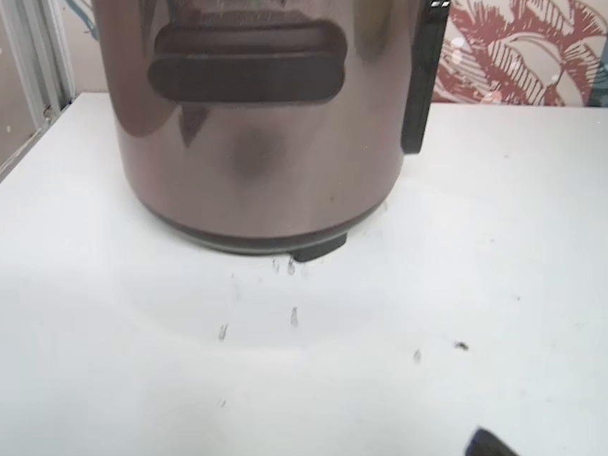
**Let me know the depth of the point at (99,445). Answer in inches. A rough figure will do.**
Approx. 8 in

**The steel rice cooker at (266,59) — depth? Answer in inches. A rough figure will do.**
Approx. 7 in

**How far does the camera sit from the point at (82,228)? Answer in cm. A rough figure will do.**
Approx. 31 cm

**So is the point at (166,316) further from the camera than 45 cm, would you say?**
No

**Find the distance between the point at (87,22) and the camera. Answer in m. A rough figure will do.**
Approx. 0.46 m

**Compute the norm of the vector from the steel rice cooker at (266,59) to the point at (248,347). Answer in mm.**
Approx. 141 mm

